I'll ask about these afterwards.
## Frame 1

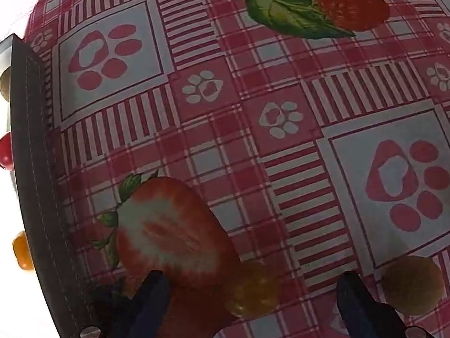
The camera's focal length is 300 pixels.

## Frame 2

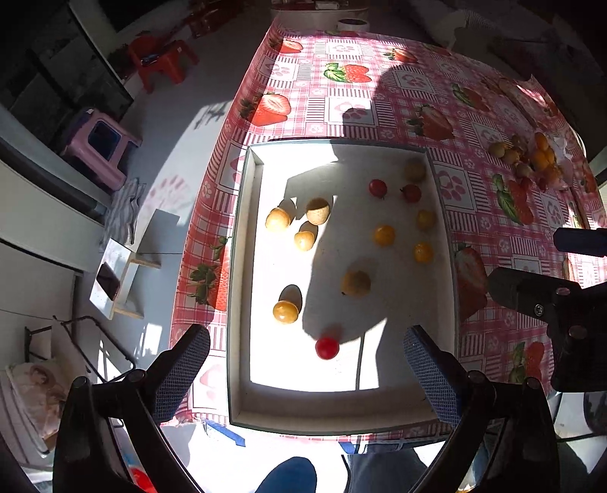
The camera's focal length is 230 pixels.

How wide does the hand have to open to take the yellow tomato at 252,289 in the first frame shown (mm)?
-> 21 mm
